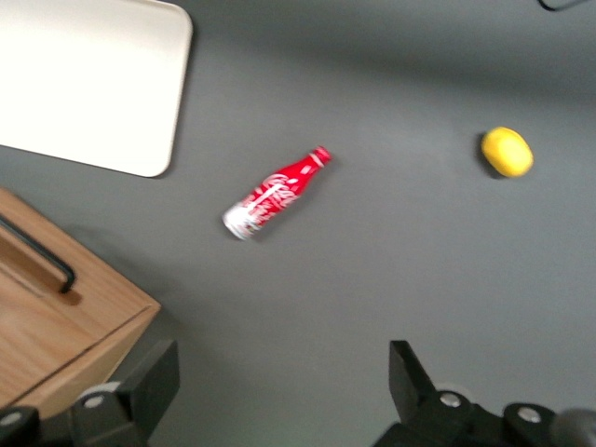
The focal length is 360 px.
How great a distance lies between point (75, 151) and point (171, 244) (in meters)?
0.216

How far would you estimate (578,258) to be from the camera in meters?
0.599

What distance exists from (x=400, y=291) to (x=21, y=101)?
69.4 centimetres

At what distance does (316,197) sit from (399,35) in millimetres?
285

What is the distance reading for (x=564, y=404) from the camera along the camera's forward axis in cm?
63.3

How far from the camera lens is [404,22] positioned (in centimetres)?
55.5

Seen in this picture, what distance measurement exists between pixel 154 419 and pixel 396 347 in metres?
0.087

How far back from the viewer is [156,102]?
0.574 metres

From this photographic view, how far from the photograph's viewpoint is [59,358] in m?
0.398

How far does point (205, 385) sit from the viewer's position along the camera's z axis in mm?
637

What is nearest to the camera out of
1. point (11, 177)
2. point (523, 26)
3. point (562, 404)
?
point (523, 26)

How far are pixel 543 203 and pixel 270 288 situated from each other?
1.560 ft

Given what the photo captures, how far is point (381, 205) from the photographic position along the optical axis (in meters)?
0.592

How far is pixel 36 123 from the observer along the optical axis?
57.7cm

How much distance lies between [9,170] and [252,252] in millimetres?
425

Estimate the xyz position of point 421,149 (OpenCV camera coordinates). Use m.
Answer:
(0.193, -0.121, 0.580)

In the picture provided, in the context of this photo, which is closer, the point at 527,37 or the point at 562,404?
the point at 527,37

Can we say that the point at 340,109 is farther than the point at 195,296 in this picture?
No

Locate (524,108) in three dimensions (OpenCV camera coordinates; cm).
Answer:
(35.6, -18.5, 56.9)

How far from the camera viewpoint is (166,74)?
568 mm

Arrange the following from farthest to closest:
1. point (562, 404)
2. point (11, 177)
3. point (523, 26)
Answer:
point (562, 404)
point (11, 177)
point (523, 26)

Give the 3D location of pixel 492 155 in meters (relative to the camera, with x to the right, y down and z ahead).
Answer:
(0.296, -0.106, 0.556)

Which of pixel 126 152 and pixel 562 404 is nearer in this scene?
pixel 126 152
